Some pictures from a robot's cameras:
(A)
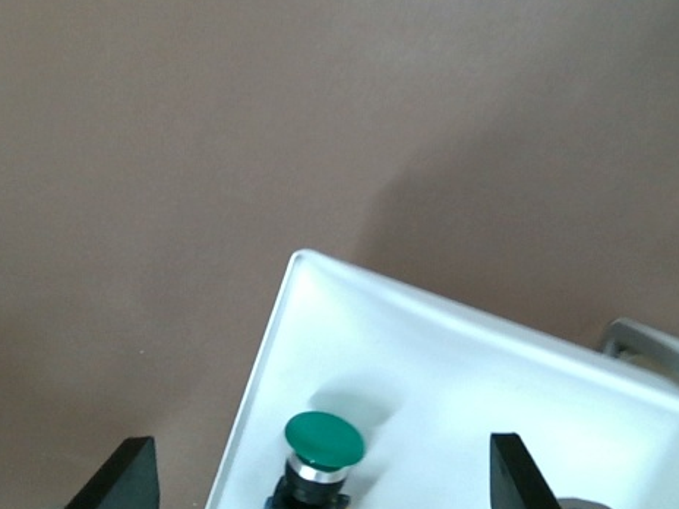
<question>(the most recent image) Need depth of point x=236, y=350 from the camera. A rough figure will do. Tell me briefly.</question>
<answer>Around 14 inches.</answer>
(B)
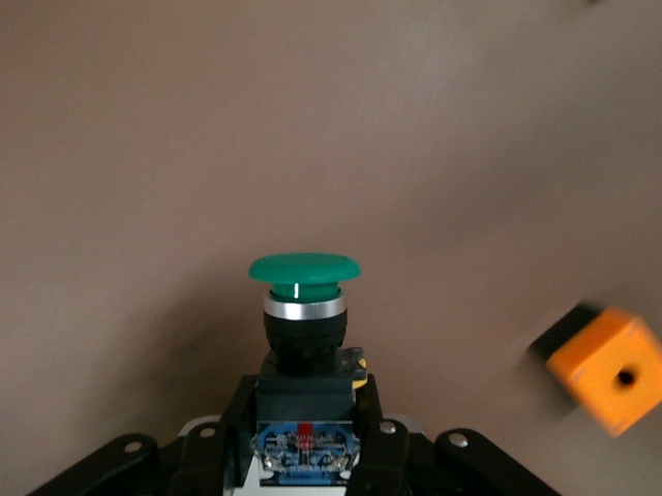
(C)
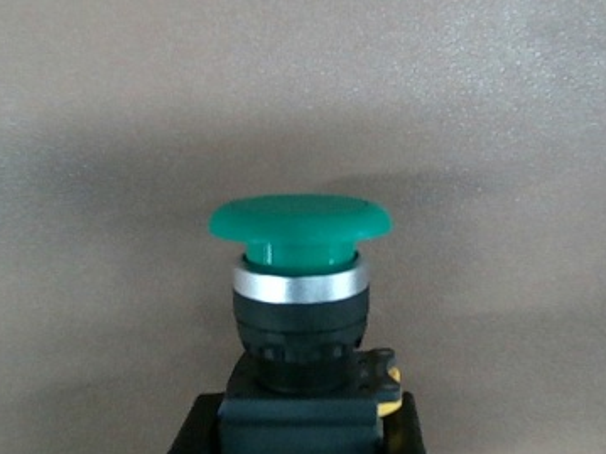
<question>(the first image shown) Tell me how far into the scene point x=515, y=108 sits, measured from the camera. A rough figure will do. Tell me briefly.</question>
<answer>13 inches from the camera.</answer>
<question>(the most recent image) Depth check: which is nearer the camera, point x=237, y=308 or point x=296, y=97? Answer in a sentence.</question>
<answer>Point x=237, y=308 is the nearer one.</answer>
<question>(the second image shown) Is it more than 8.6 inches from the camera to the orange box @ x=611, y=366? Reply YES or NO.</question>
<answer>YES</answer>
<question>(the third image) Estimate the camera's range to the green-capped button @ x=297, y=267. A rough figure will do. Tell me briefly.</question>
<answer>5 inches.</answer>
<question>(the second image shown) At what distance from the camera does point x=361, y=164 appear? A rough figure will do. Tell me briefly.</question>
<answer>Around 14 inches.</answer>
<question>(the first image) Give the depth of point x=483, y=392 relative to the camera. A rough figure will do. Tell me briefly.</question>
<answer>Looks like 11 inches.</answer>
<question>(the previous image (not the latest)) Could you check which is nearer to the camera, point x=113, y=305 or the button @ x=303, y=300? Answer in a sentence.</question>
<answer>The nearer one is the button @ x=303, y=300.</answer>
